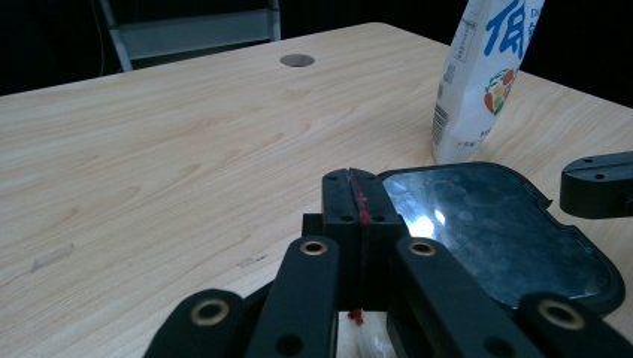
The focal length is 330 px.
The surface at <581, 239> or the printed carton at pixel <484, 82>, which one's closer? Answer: It's the surface at <581, 239>.
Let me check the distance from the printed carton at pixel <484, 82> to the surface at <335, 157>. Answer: The distance is about 13 cm.
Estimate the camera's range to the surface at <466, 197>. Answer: Roughly 11 cm from the viewpoint.
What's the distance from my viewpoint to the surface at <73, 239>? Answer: 21 cm.
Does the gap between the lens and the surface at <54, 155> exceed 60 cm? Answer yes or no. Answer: no
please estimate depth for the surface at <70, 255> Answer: Approximately 21 cm.
